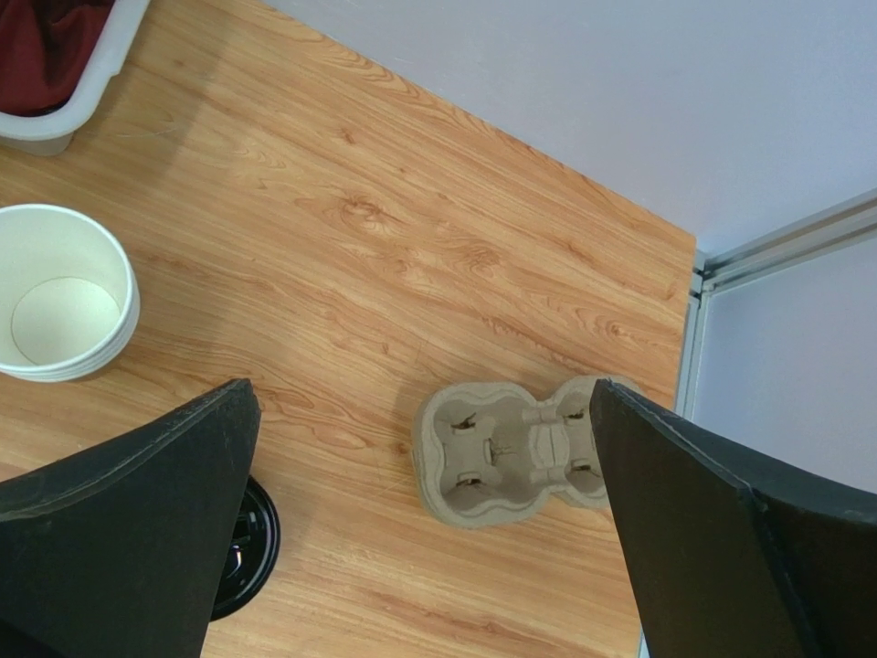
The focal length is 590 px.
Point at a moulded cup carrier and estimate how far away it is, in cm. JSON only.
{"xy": [511, 452], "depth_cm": 47.0}
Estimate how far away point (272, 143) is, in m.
0.50
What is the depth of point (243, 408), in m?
0.14
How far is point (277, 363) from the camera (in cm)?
46.0
